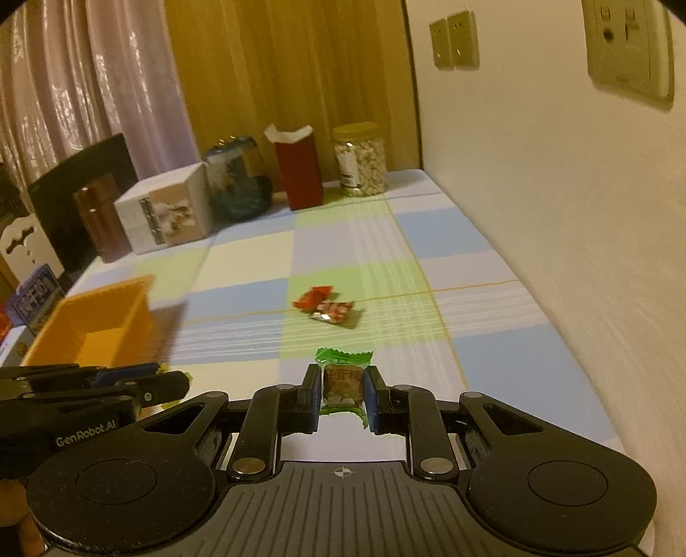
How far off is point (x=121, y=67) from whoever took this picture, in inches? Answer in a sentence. Point (x=121, y=67) appears at a camera distance of 40.8 in.
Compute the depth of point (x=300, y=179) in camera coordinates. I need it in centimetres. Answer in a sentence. The distance between the lens and point (x=300, y=179) is 57.8 cm.
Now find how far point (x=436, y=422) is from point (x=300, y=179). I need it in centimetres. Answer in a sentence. A straight line from point (x=300, y=179) to point (x=436, y=422) would be 57.4 cm long.
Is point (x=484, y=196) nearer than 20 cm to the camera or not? no
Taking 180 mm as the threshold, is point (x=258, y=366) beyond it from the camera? yes
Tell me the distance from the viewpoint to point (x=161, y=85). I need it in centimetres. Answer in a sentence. Relative to the camera, point (x=161, y=85) sits at a depth of 114.4 cm.
